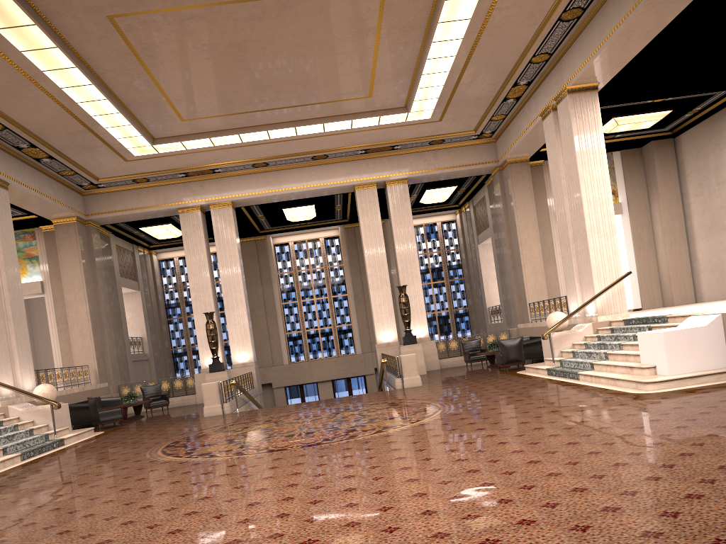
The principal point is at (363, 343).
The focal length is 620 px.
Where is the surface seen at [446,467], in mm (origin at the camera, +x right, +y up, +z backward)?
(804, -1193, -6026)

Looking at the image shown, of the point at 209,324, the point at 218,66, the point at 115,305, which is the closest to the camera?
the point at 218,66

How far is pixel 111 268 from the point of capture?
864 inches

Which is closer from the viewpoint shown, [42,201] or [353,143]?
[42,201]

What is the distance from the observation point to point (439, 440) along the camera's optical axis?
7.51m

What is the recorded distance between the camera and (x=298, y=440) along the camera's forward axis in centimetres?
919

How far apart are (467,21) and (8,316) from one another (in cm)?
1216

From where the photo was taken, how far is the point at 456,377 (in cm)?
1634

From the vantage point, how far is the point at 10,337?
1476 centimetres

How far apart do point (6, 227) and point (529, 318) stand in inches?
586

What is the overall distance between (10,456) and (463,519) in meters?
9.62

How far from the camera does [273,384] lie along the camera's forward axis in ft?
87.5

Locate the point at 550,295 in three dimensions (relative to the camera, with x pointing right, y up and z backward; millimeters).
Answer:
(6219, 1614, -20714)

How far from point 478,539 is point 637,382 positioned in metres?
6.50

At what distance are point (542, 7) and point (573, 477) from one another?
10.7 meters

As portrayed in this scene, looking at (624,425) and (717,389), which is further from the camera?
(717,389)

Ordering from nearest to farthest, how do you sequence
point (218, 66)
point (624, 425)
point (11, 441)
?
point (624, 425) < point (11, 441) < point (218, 66)

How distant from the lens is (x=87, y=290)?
19.6 m

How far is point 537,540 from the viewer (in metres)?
3.74

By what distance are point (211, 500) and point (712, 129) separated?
18603 mm

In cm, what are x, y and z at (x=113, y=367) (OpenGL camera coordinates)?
(-814, -80, -2039)

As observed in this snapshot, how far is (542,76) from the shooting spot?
51.2 feet

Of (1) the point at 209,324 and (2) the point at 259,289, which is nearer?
(1) the point at 209,324
